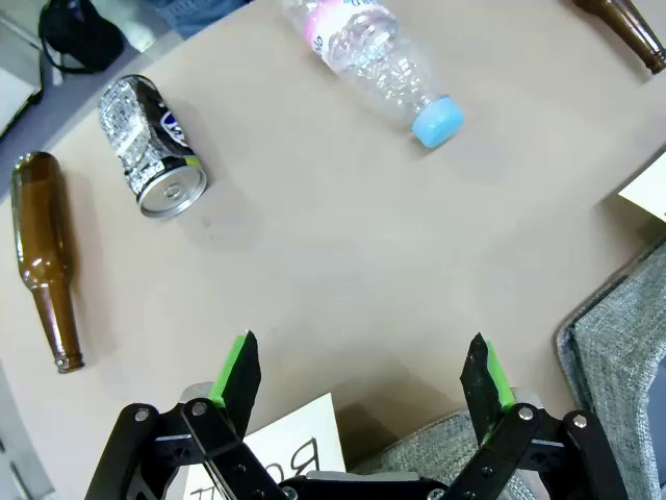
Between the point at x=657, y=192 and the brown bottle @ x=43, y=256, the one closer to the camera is the point at x=657, y=192.
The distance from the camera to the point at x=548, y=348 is 8.5 inches.
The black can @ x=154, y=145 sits 8.7 inches from the camera.
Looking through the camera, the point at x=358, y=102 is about 9.9 inches away.
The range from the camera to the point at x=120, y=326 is 10.5 inches.
